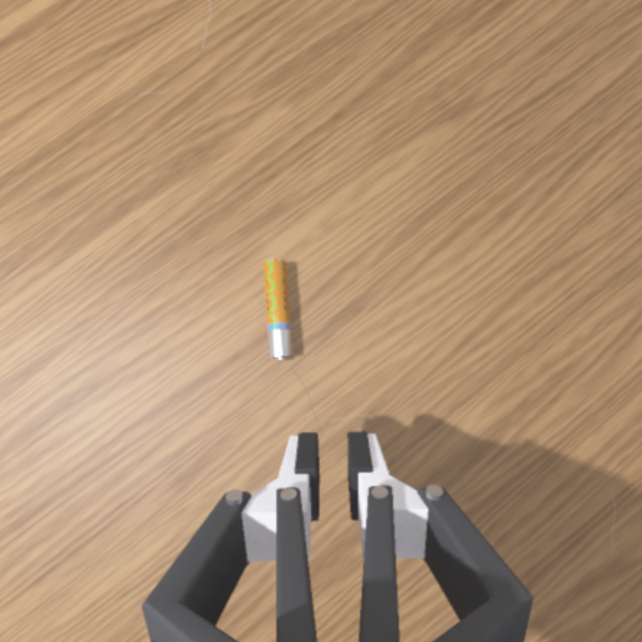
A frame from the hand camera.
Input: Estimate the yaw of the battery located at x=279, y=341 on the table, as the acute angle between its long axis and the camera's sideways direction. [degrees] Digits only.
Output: 85
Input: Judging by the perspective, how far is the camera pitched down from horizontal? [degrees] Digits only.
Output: 82
